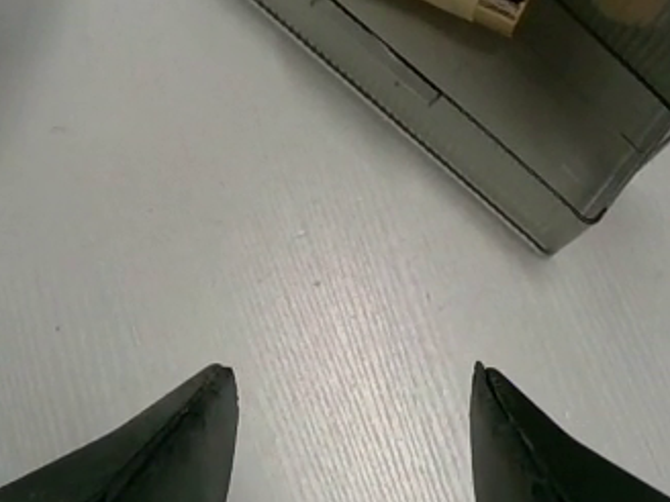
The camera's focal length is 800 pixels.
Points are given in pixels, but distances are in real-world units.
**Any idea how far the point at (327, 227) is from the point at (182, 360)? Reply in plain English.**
roughly 9.0 centimetres

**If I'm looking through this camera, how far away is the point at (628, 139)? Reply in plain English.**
The depth is 40.0 centimetres.

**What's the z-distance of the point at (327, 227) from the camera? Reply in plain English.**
It's 37.9 centimetres away.

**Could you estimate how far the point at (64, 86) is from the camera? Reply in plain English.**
Approximately 38.8 centimetres.

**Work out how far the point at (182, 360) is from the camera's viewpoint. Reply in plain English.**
35.3 centimetres from the camera.

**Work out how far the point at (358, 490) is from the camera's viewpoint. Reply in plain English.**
34.2 centimetres from the camera.

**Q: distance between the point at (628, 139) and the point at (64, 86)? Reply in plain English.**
It comes to 27.6 centimetres.

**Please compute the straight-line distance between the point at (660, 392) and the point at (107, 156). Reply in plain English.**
Around 28.3 centimetres, point to point.

